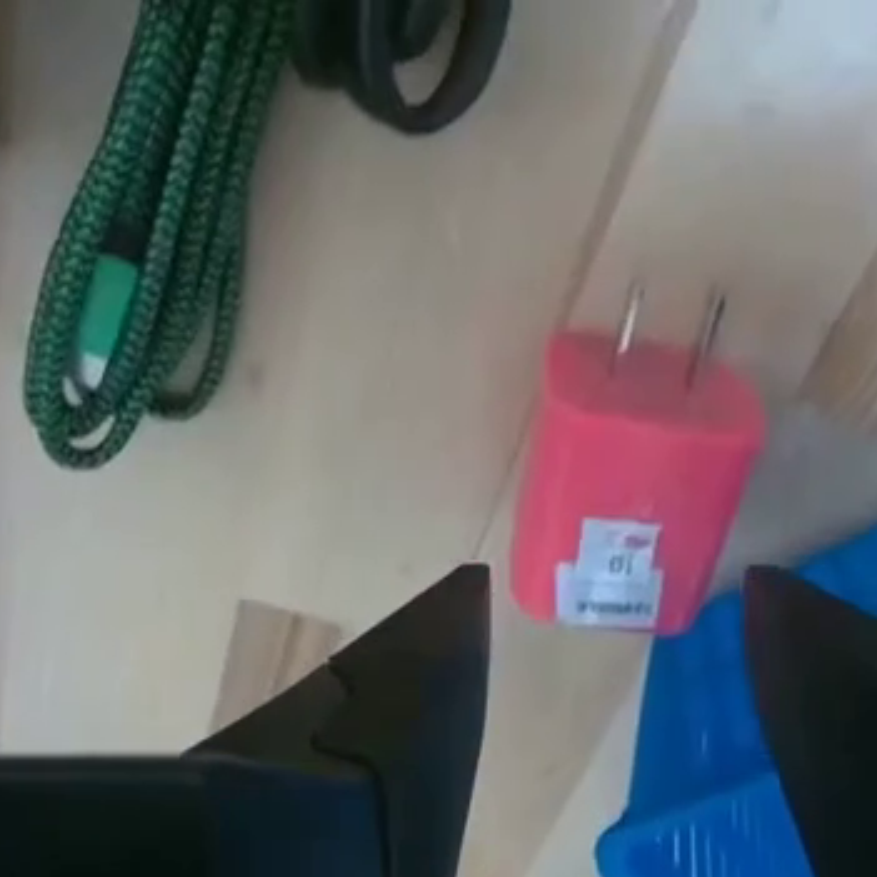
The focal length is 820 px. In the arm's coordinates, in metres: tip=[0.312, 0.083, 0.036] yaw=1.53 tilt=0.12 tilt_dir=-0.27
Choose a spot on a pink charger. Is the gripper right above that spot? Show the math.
Pink charger: at (653, 423)
Spot straight below the gripper: (614, 532)
Offset right in the image ≈ 0.005 m
Offset up in the image ≈ 0.017 m
Image right, in the arm's axes = (cos(yaw), sin(yaw)) = (cos(1.53), sin(1.53)) = (0.041, 0.999)
Image up, in the arm's axes = (-sin(yaw), cos(yaw)) = (-0.999, 0.041)
Move = offset right × image right + offset up × image up = 0.005 × (0.041, 0.999) + 0.017 × (-0.999, 0.041) = (-0.017, 0.006) m
Target = tip + move = (0.312, 0.083) + (-0.017, 0.006) = (0.295, 0.089) m
Distance to move = √((-0.017)² + 0.006²) = 0.018 m
Lined up (within 0.02 m)? 0.018 < 0.02, so yes
